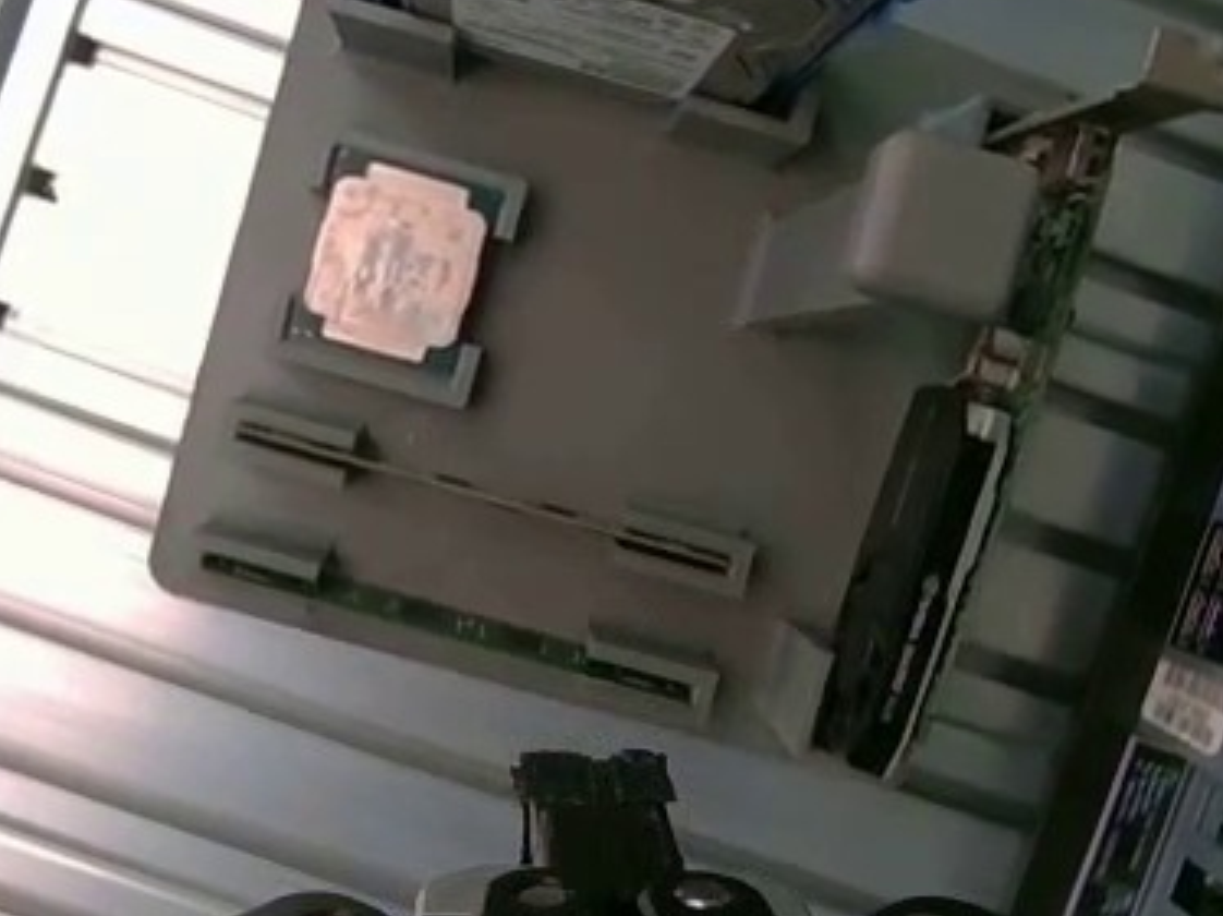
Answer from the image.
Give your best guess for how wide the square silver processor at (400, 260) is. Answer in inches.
roughly 1.7 inches

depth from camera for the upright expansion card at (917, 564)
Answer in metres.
0.295 metres, roughly.

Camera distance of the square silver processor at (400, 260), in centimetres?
34.8 centimetres from the camera.

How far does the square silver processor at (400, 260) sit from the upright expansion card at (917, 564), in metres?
That's roughly 0.153 metres.

